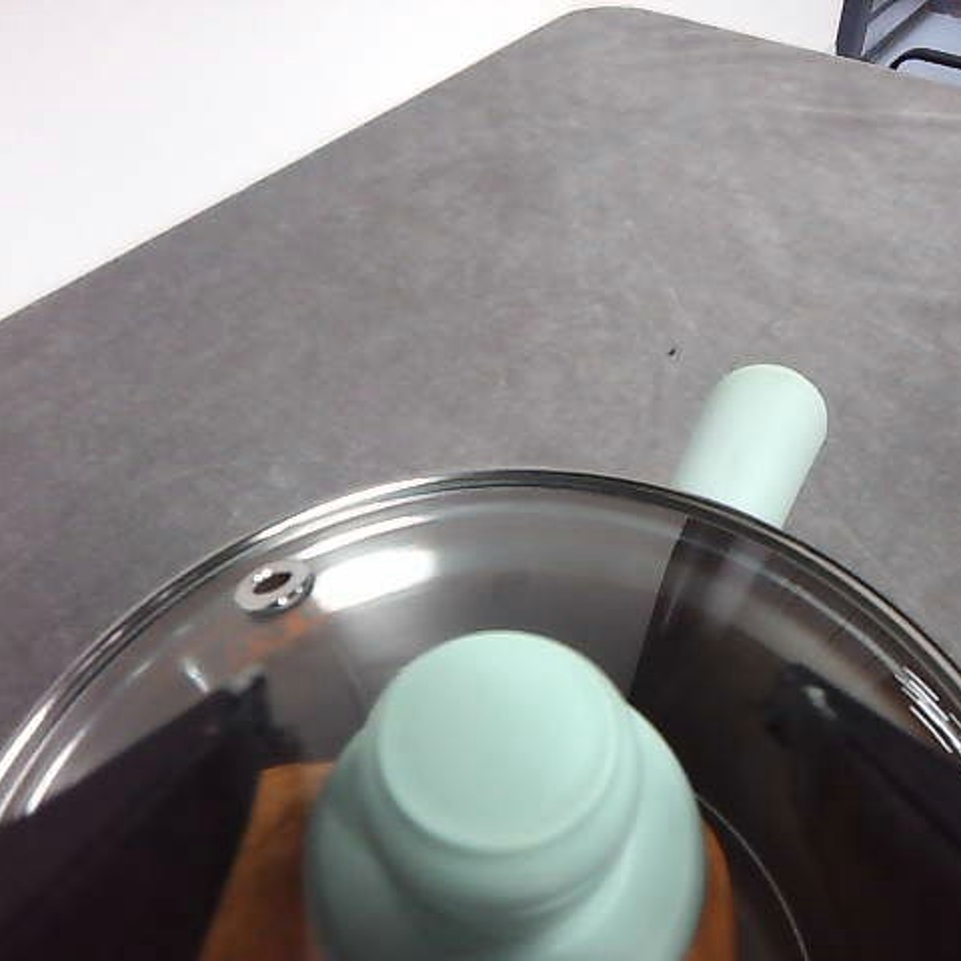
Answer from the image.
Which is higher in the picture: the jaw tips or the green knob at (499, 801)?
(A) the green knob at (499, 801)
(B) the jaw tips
(B)
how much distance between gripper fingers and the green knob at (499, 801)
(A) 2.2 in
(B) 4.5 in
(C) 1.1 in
(C)
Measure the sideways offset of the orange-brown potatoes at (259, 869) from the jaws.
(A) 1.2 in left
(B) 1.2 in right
(A)
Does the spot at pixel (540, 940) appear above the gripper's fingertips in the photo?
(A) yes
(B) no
(B)
